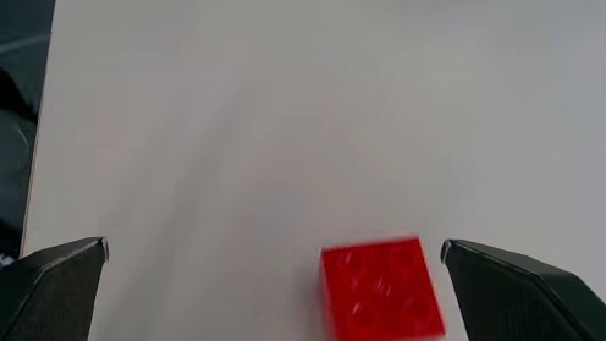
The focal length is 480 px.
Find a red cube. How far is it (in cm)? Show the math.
Location: (381, 308)
Edges: (325, 307), (434, 293)
Span in the image = √((434 − 325)² + (307 − 293)²) = 110 px
Physical span ≈ 3.2 cm
Distance from the camera = focal length × physical span / span in the image = 480 × 3.2 / 110 = 14.0 cm
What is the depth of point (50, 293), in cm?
7.4
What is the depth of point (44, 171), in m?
0.21
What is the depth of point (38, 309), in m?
0.07
